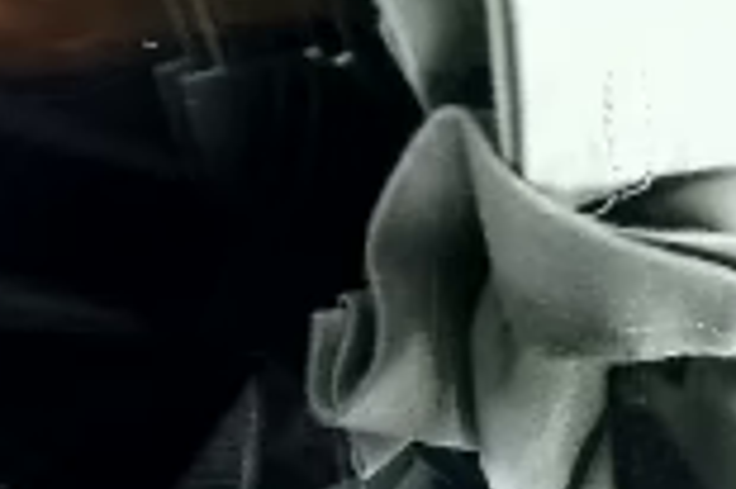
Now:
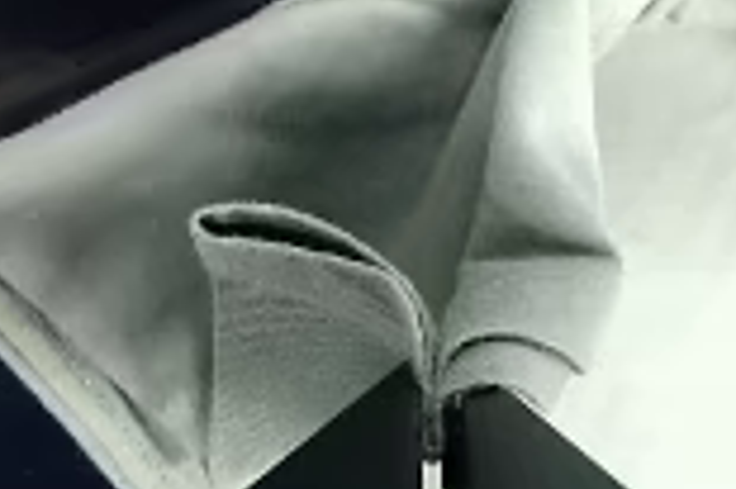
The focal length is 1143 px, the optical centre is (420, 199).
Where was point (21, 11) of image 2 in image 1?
out of view
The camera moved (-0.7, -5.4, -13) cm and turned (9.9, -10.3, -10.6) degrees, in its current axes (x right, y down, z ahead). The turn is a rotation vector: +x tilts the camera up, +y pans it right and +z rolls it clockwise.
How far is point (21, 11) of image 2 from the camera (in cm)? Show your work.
Match in image 1: out of view, so can't triangulate
Estimated depth ≈ 20.9 cm
